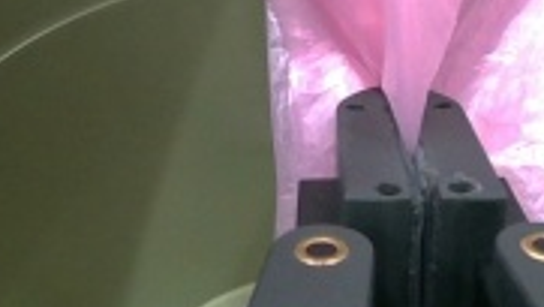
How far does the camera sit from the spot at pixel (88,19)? 22.3 cm
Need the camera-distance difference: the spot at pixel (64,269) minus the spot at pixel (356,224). 15.9 cm
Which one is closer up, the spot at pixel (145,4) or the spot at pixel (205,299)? the spot at pixel (145,4)
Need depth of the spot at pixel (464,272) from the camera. 7.9 cm
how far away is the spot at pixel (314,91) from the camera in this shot 12.7 cm
